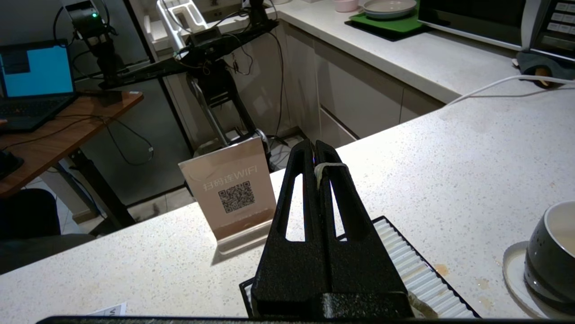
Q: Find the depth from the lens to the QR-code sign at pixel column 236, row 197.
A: Approximately 15.9 inches
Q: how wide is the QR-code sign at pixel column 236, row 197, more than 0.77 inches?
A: Yes
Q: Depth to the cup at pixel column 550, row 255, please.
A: Approximately 11.1 inches
